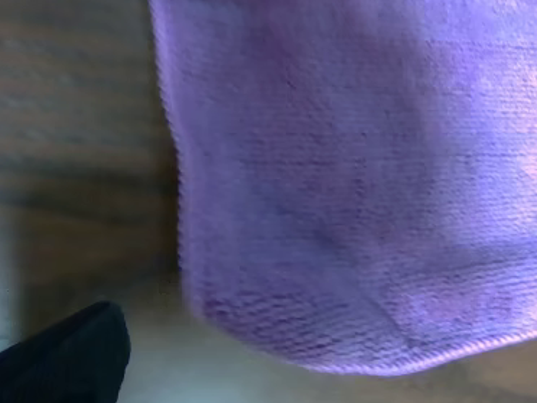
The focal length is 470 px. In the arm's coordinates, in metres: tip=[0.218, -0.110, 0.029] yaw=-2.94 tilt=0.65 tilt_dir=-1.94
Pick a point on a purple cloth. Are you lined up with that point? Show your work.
Purple cloth: pixel (478, 81)
Where the gripper would land if lowered vertically: (285, 298)
Error right in the image ≈ 0.068 m
Error up in the image ≈ 0.067 m
Image right, in the arm's axes = (cos(yaw), sin(yaw)) = (cos(-2.94), sin(-2.94)) = (-0.980, -0.200)
Image up, in the arm's axes = (-sin(yaw), cos(yaw)) = (0.200, -0.980)
Move = error right × image right + error up × image up = 0.068 × (-0.980, -0.200) + 0.067 × (0.200, -0.980) = (-0.053, -0.079) m
New position = tip + move = (0.218, -0.110) + (-0.053, -0.079) = (0.165, -0.189) m
Length of the move = √((-0.053)² + (-0.079)²) = 0.095 m
Lined up (within 0.02 m)? 0.095 ≥ 0.02, so no
